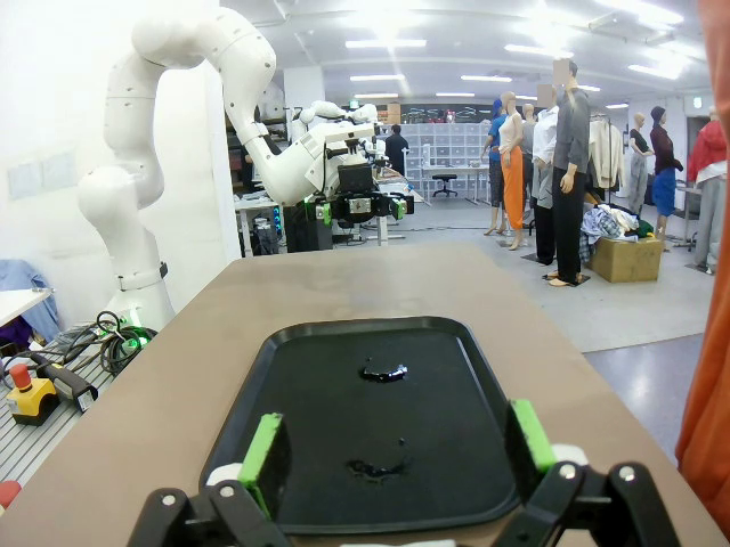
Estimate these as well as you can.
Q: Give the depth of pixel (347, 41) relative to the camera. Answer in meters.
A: Close to 4.194 m.
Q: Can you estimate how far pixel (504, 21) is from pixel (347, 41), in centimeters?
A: I get 178.1 cm.
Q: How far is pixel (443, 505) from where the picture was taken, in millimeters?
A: About 255 mm.
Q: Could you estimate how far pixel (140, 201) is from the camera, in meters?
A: Somewhere near 0.779 m.
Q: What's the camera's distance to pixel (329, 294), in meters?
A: Roughly 0.696 m.
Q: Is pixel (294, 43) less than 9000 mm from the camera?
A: yes
